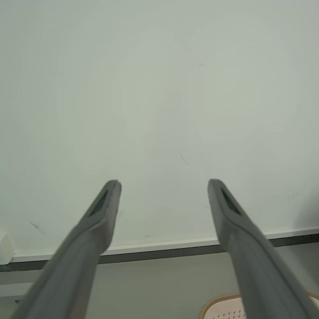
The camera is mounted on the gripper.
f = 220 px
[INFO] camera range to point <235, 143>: 62.4 cm
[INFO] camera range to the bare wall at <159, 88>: 55.5 cm
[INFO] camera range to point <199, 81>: 55.6 cm
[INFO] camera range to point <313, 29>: 52.9 cm
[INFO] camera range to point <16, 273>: 69.1 cm
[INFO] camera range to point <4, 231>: 67.2 cm
